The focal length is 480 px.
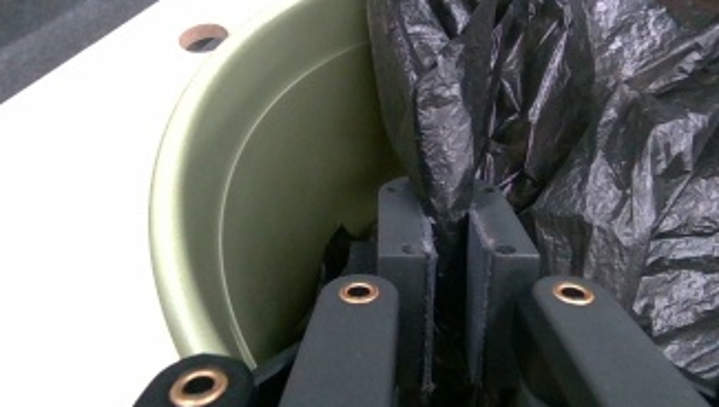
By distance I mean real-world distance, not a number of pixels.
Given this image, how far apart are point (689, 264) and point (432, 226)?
0.08 metres

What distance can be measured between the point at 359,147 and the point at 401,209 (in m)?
0.15

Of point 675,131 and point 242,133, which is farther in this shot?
point 242,133

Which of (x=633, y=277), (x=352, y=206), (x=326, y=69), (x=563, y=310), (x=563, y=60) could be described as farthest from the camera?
(x=352, y=206)

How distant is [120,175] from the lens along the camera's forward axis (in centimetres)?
38.7

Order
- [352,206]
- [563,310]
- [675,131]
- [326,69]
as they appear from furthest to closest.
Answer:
[352,206] > [326,69] > [675,131] > [563,310]

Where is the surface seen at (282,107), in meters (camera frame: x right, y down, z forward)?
(-0.031, -0.039, 0.196)

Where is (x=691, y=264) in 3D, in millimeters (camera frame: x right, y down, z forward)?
(86, 16, 118)

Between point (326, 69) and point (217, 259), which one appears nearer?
point (217, 259)

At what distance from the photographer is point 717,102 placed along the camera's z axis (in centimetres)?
14.0

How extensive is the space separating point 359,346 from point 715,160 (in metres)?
0.14

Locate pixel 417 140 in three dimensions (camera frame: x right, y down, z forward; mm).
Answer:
(12, -14, 103)

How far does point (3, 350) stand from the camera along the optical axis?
0.31 metres

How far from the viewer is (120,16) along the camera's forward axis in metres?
1.62

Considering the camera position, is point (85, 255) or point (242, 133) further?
point (85, 255)

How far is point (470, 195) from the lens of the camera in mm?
95

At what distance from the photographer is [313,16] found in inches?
7.41

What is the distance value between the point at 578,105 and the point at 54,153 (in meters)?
0.40

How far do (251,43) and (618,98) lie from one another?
0.406ft

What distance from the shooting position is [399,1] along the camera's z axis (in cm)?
14.1

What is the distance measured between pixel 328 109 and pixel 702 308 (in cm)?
16.1

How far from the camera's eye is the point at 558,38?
0.16 metres

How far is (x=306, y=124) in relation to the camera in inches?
8.39
